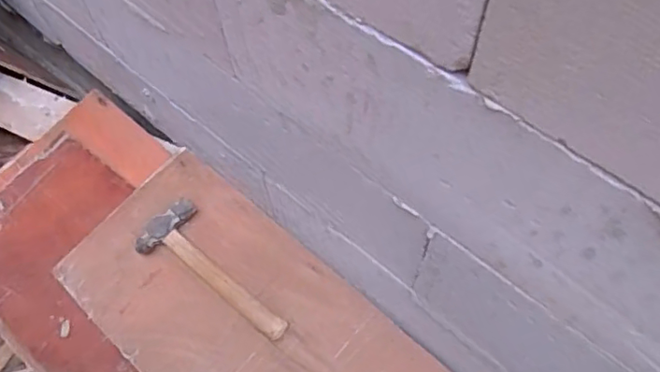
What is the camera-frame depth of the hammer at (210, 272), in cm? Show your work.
Edge pixels: (143, 229), (288, 325)
True span across the line of sight ≈ 27.3 cm
Span in pixels = √((288 - 143)² + (325 - 229)²) = 174 px
Focal length ≈ 570 px
Distance = focal length · true span / span in pixels = 570 · 27.3 / 174 = 89.4 cm
